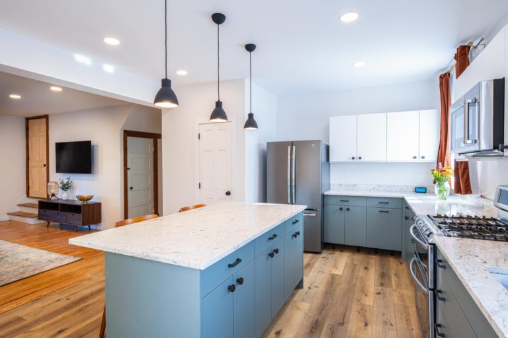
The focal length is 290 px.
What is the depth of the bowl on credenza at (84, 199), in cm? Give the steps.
Edge pixels: (76, 197), (93, 197)
Real size ~ 36.1 cm
Size in pixels = 93 - 76 = 17 px
Depth = focal length * real size / size in pixels = 290 * 36.1 / 17 = 615.8 cm
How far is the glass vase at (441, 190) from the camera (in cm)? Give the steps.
Edge pixels: (442, 181), (442, 200)
Real size ~ 22.4 cm
Size in pixels = 200 - 181 = 19 px
Depth = focal length * real size / size in pixels = 290 * 22.4 / 19 = 341.9 cm
